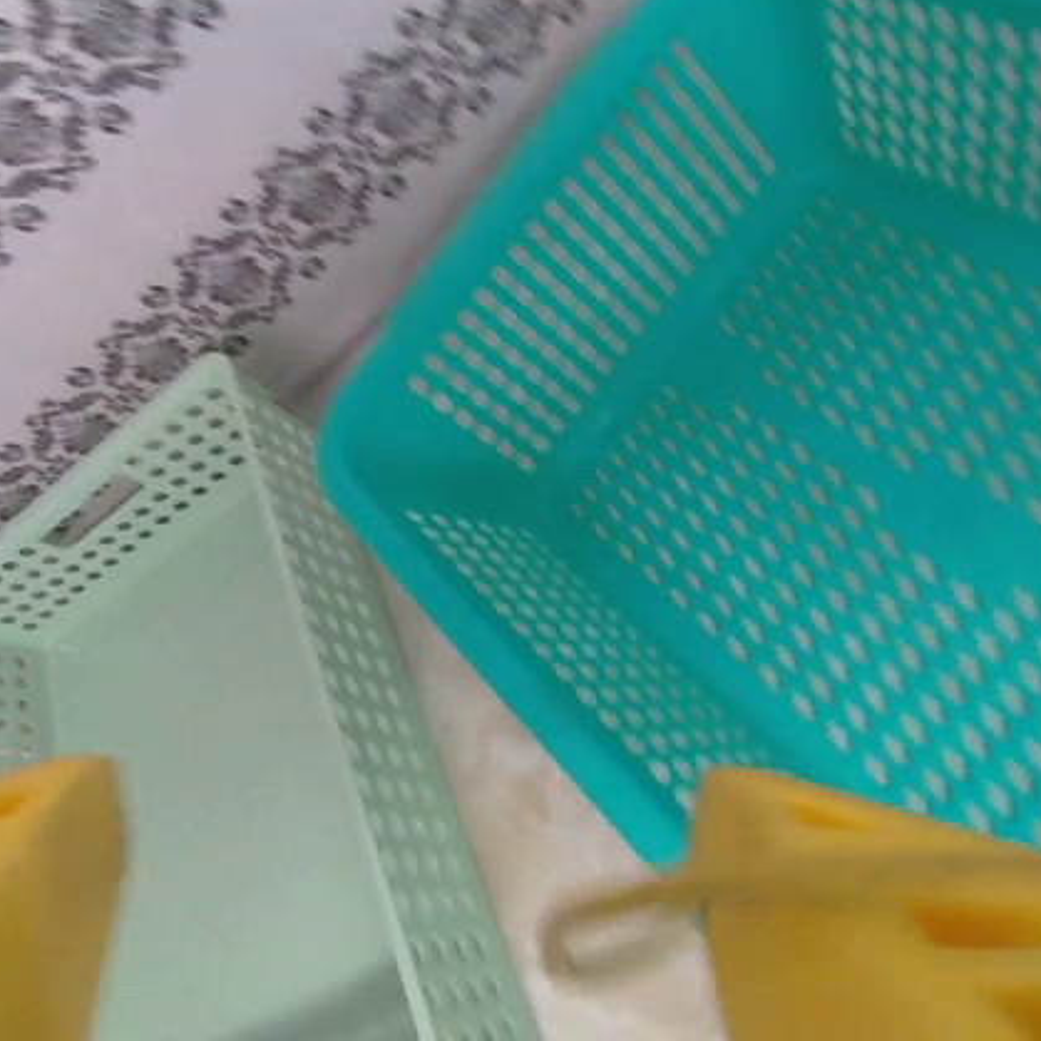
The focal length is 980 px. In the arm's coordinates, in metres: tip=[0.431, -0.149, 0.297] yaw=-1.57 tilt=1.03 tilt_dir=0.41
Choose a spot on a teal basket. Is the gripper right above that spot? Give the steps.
Teal basket: at (778, 433)
Going straight down, the gripper lands at: (904, 888)
Offset right in the image ≈ -0.012 m
Offset up in the image ≈ 0.162 m
Image right, in the arm's axes = (cos(yaw), sin(yaw)) = (cos(-1.57), sin(-1.57)) = (0.001, -1.000)
Image up, in the arm's axes = (-sin(yaw), cos(yaw)) = (1.000, 0.001)
Move = offset right × image right + offset up × image up = -0.012 × (0.001, -1.000) + 0.162 × (1.000, 0.001) = (0.162, 0.012) m
Goal = tip + move = (0.431, -0.149) + (0.162, 0.012) = (0.593, -0.137) m
Length of the move = √(0.162² + 0.012²) = 0.162 m
Lined up (within 0.02 m)? 0.162 ≥ 0.02, so no
